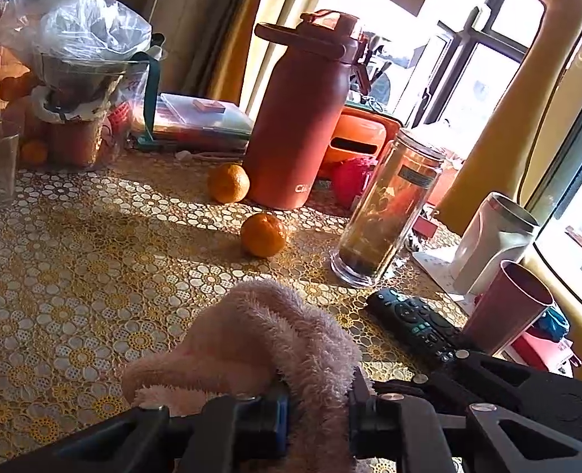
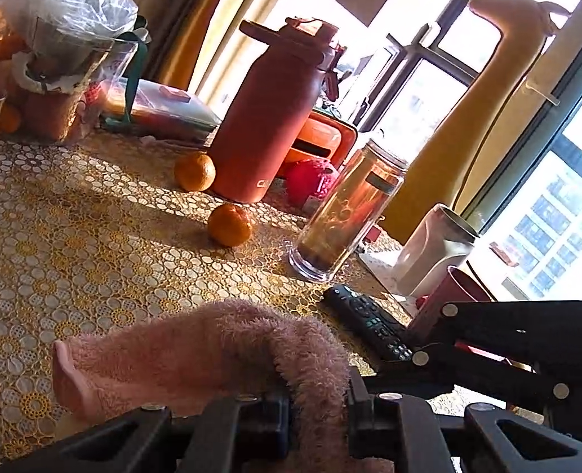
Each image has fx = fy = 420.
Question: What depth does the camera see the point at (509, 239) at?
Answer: approx. 261 centimeters

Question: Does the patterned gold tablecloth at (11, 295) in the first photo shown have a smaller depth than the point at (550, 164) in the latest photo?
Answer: yes

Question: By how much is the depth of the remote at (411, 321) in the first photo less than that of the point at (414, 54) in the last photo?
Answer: 232 centimeters

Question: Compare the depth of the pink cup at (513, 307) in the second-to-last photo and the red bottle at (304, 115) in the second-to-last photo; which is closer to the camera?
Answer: the pink cup

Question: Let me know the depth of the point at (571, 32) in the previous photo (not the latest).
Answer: approx. 78 centimeters

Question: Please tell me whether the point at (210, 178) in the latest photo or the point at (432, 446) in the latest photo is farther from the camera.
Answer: the point at (210, 178) in the latest photo

